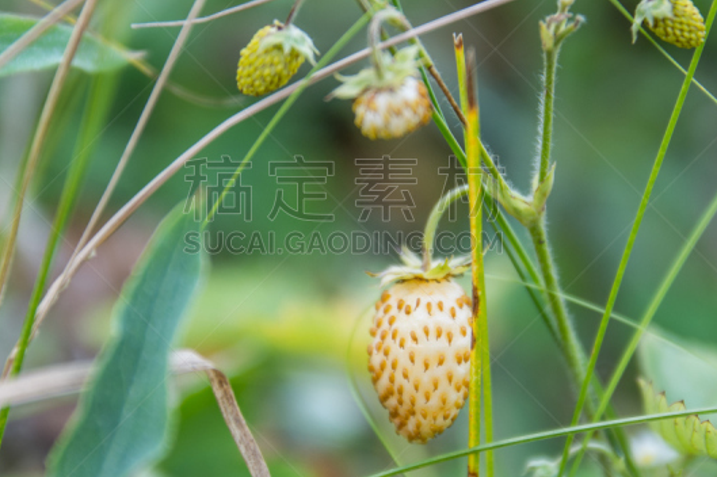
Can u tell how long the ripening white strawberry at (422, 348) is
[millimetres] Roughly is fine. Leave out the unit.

18

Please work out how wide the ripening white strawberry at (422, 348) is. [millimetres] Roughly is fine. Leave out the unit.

10

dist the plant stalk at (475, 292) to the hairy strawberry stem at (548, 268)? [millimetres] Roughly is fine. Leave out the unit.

12

